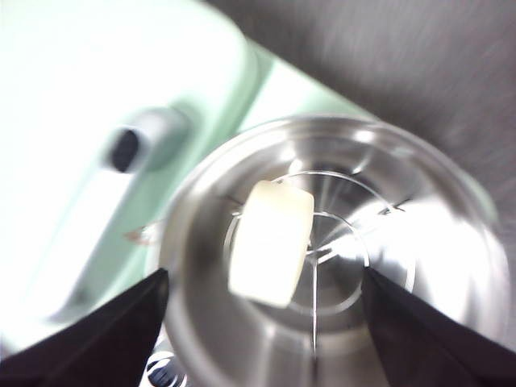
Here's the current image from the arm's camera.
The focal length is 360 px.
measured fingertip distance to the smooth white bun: 5.3 centimeters.
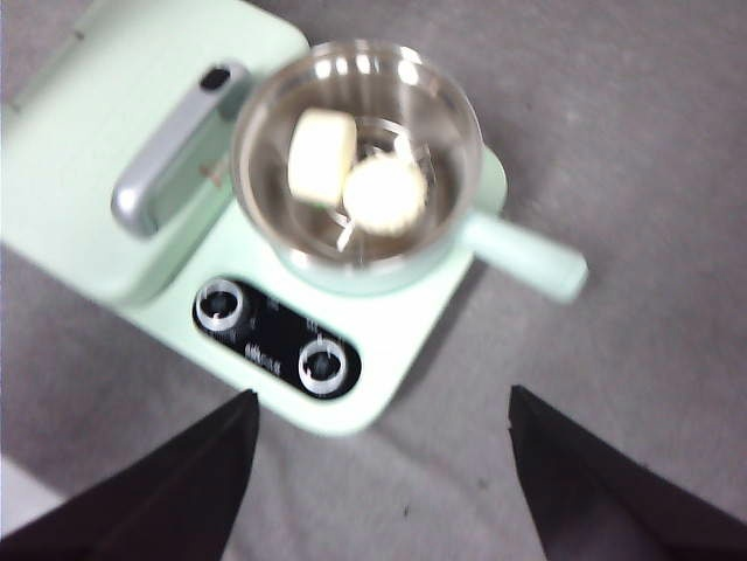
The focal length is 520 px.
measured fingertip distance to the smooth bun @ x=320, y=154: 24.3 centimeters.
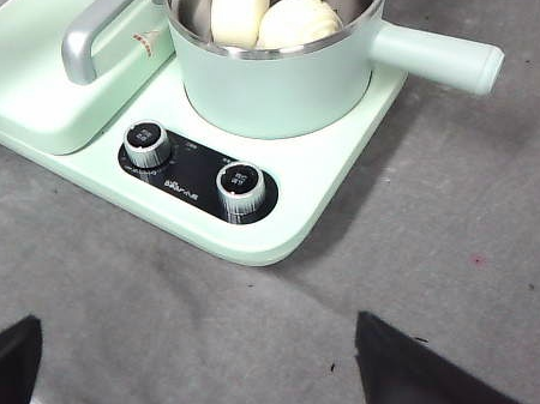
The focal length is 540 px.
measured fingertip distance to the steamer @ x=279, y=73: 26.8 centimeters.
